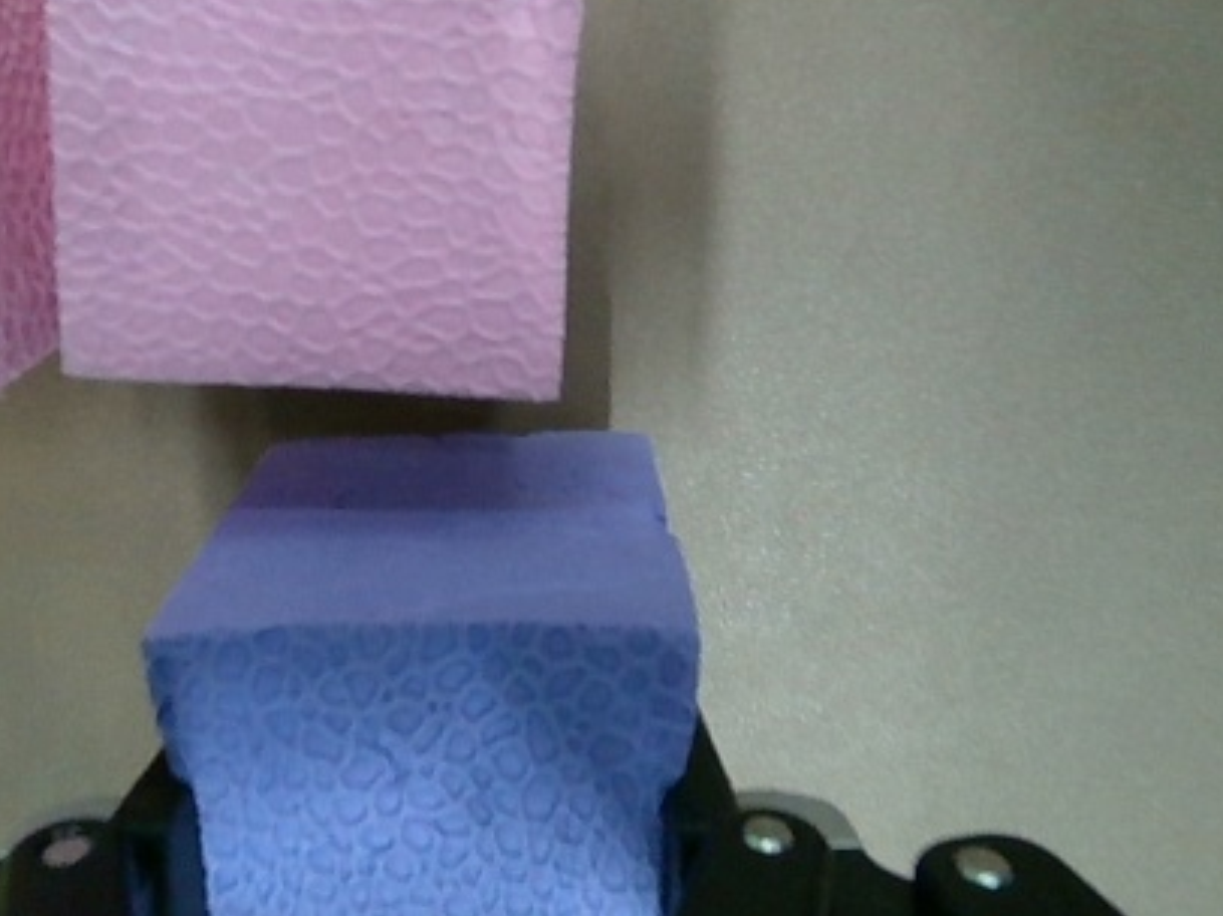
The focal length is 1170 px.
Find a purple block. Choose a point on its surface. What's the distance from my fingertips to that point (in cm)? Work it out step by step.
Where the fingertips would meet: pixel (448, 721), depth ≈ 16.4 cm
Purple block: pixel (420, 661), depth ≈ 12.3 cm
Forward = object depth − fingertip depth = 12.3 − 16.4 = -4.1 cm
Right of the fingertips ≈ 0.0 cm
Down from the fingertips ≈ -2.1 cm
Straight-line distance = √(forward² + right² + down²) = √((-4.1)² + 0.0² + (-2.1)²) = 4.6 cm
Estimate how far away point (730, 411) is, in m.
0.201
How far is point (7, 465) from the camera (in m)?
0.206
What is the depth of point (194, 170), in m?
0.131
